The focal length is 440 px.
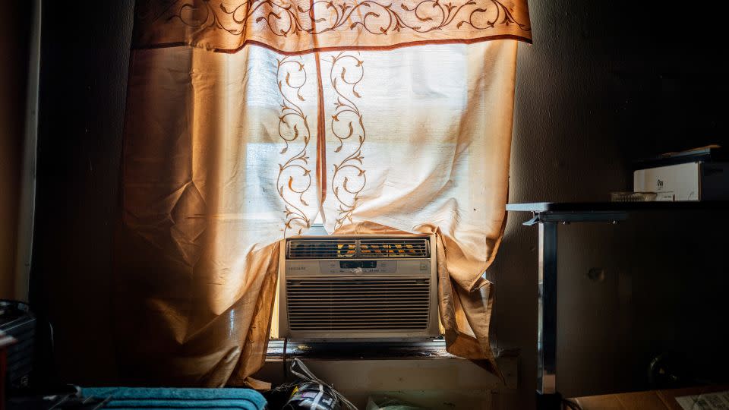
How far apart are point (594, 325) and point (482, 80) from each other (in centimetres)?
91

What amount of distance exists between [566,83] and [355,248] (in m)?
0.90

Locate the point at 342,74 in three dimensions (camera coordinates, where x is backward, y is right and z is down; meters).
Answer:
(-1.37, -0.07, -0.40)

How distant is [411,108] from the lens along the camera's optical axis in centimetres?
139

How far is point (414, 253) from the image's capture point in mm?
1396

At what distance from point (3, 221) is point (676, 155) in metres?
2.01

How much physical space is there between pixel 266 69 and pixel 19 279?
40.6 inches

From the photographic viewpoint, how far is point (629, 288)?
151 cm

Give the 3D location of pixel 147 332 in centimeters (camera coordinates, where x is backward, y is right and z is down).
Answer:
(-132, -65, 38)

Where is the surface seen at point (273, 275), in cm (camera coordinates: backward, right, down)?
(-140, -29, 22)

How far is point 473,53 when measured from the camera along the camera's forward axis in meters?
1.38

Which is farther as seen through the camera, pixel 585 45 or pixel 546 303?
pixel 585 45

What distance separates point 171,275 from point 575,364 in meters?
1.35

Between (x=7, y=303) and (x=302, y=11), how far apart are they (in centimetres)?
116

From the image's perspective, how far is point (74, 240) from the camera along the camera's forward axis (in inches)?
56.9

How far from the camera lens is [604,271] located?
150 centimetres

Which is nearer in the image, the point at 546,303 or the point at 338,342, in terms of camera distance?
the point at 546,303

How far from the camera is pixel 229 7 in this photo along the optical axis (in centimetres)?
134

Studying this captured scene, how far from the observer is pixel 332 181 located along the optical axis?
137 centimetres

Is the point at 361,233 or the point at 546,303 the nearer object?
the point at 546,303

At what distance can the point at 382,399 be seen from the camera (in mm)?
1428
